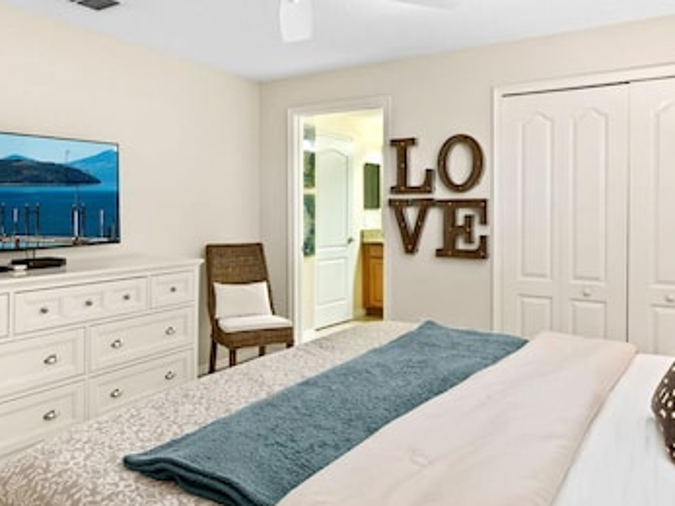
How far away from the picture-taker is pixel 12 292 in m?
2.70

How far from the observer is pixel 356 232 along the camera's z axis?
6.52 m

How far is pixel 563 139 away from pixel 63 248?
3.19 meters

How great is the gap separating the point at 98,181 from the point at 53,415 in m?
1.43

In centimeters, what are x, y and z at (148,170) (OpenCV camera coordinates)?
(-135, -60, 398)

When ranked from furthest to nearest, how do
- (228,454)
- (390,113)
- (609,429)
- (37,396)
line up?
(390,113), (37,396), (609,429), (228,454)

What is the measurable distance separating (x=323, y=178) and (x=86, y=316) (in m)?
3.22

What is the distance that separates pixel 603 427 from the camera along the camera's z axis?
1.66 meters

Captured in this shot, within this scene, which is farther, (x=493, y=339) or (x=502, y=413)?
(x=493, y=339)

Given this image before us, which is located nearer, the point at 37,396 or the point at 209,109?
the point at 37,396

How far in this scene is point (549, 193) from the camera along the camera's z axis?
3.67 meters

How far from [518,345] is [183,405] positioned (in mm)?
1482

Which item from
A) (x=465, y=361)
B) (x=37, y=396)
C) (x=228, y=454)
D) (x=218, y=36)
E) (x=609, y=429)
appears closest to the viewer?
(x=228, y=454)

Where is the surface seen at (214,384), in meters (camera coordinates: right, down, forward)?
(-0.43, 0.45, 2.00)

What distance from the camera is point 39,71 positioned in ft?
10.7

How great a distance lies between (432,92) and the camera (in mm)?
4029

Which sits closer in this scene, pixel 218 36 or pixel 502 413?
pixel 502 413

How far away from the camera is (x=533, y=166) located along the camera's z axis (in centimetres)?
371

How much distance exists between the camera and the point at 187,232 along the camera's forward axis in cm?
431

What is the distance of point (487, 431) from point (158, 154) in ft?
10.7

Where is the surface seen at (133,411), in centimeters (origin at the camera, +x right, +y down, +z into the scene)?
(-62, 48, 175)

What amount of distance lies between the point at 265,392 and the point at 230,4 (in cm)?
214

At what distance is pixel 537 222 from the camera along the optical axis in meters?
3.72
